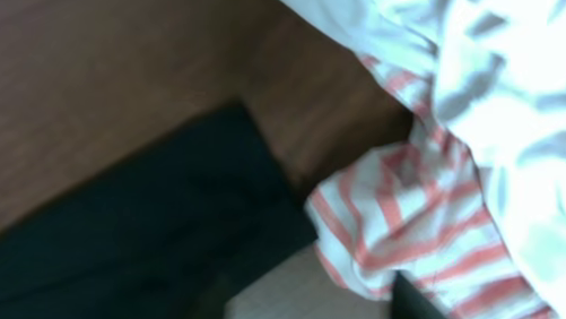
Give the depth of the point at x=554, y=57 relative to the camera. [millimeters] Roughly is fine. Return JSON. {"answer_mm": 186}
Judge whether the point at x=453, y=82 lies more than 90 millimetres away from the camera. Return JSON. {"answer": true}
If I'm looking through this camera, how far away is the point at x=351, y=220, in millimeters? Roughly is fine. Return JSON. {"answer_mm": 188}
Which of the point at x=321, y=270 and the point at x=429, y=196 is at the greater distance from the camera? Return JSON. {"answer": "point at x=321, y=270"}
